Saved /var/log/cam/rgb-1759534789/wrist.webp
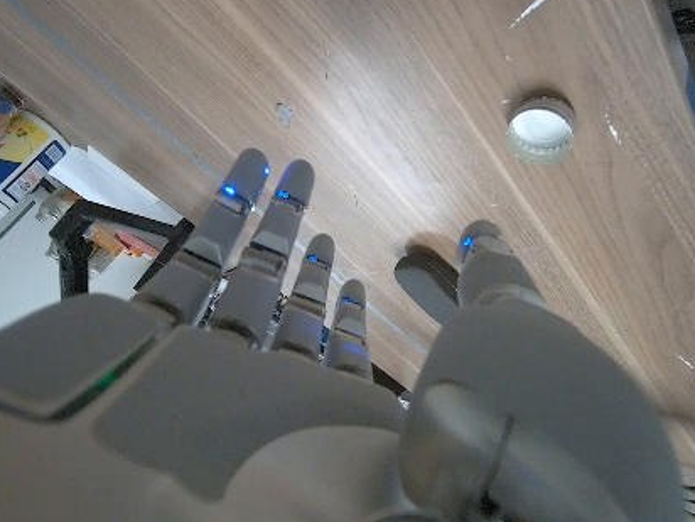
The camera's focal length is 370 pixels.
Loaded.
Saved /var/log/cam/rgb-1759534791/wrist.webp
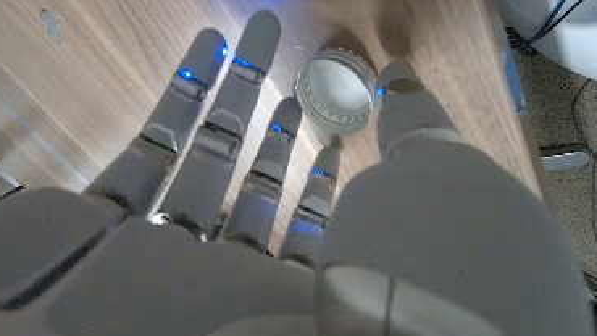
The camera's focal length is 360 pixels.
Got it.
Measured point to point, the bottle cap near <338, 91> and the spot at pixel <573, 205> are 53.0 inches apart.
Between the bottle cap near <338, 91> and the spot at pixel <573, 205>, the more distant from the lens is the spot at pixel <573, 205>.
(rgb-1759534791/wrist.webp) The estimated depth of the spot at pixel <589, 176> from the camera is 42.4 inches.
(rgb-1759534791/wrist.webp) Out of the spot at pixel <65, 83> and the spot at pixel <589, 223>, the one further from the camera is the spot at pixel <589, 223>.
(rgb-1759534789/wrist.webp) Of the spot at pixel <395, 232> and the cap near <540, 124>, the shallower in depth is the cap near <540, 124>.
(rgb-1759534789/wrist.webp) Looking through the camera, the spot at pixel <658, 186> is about 8.9 inches away.
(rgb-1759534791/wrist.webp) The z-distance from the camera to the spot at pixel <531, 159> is 6.3 inches.
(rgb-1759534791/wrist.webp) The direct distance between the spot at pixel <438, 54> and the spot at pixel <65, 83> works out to 11.8 inches.
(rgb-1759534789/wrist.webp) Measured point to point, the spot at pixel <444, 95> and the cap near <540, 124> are 2.6 inches apart.
